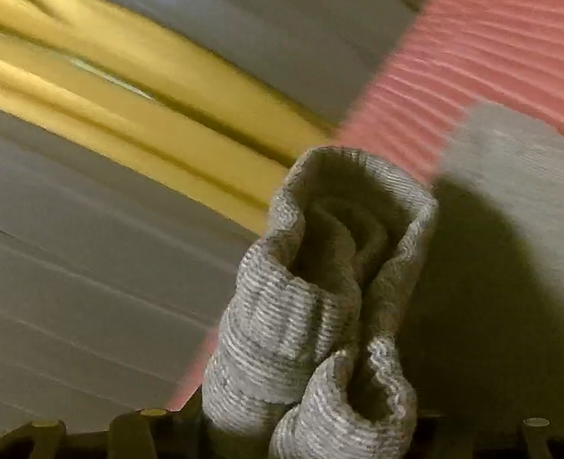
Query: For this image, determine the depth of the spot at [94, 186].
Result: 117.1 cm
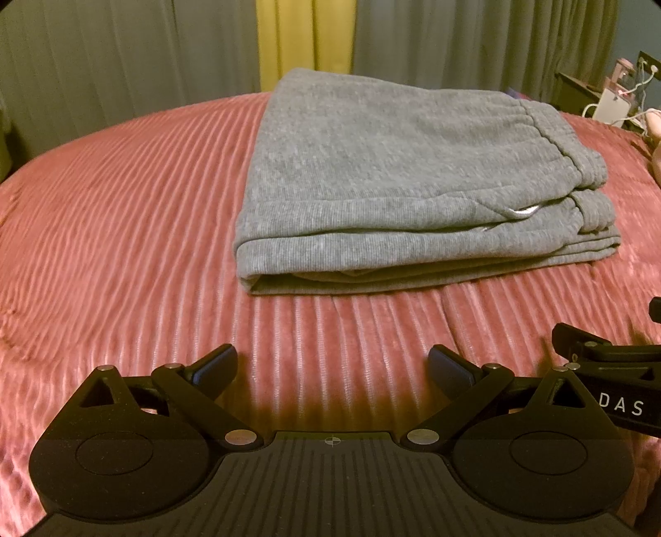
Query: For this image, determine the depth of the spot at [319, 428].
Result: 14.7 cm
